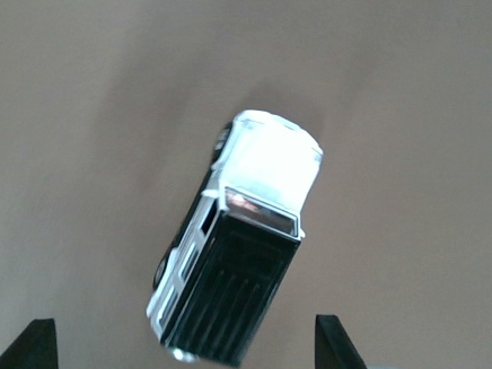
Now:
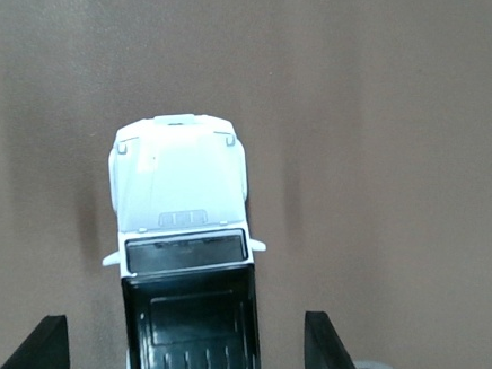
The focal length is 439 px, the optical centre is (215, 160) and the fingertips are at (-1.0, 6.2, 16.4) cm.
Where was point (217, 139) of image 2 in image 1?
[309, 151]
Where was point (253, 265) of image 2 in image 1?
[299, 243]
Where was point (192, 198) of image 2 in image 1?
[276, 181]
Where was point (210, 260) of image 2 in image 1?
[273, 225]
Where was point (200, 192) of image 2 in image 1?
[282, 180]
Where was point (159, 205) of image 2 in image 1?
[255, 175]
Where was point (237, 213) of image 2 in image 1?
[297, 206]
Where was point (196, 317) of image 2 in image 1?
[252, 256]
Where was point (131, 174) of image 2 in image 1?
[248, 145]
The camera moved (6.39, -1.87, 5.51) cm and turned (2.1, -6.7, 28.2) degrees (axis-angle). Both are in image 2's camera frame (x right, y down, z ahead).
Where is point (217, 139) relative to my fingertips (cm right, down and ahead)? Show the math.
Match in image 1: (309, 151)
Lens distortion: small
With the camera's turn undone = (309, 151) rotated by (-2.1, 6.7, -28.2) degrees = (350, 109)
Disparity in x = 350 - 217 = 133 px
Pixels from centre = 350 - 215 = 135 px
Depth = (focal length × move right - pixels from centre × move ahead) / disparity = (439 × 6.39 - 135 × 5.51) / 133 = (2805.21 - 743.85) / 133 = 2061.36 / 133 = 15.5 cm
Right of the camera = (x - centre x) × depth / focal length = (217 - 215) × 15.5 / 439 = 0.1 cm
Down from the camera = (y - centre y) × depth / focal length = (139 - 160) × 15.5 / 439 = -0.7 cm
From the fingertips = (right, down, depth) - fingertips = (0.1, -0.7, 15.5) - (-1.0, 6.2, 16.4) = (1.1, -6.9, -0.9) cm
Between the fingers? no
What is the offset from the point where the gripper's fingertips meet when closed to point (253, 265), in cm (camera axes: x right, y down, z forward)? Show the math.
Match in image 1: (299, 243)
Lens distortion: small
With the camera's turn undone = (299, 243) rotated by (-2.1, 6.7, -28.2) degrees = (387, 198)
Disparity in x = 387 - 253 = 134 px
Pixels from centre = 387 - 215 = 172 px
Depth = (focal length × move right - pixels from centre × move ahead) / disparity = (439 × 6.39 - 172 × 5.51) / 134 = (2805.21 - 947.72) / 134 = 1857.49 / 134 = 13.9 cm
Right of the camera = (x - centre x) × depth / focal length = (253 - 215) × 13.9 / 439 = 1.2 cm
Down from the camera = (y - centre y) × depth / focal length = (265 - 160) × 13.9 / 439 = 3.3 cm
From the fingertips = (right, down, depth) - fingertips = (1.2, 3.3, 13.9) - (-1.0, 6.2, 16.4) = (2.2, -2.9, -2.5) cm
Between the fingers? no
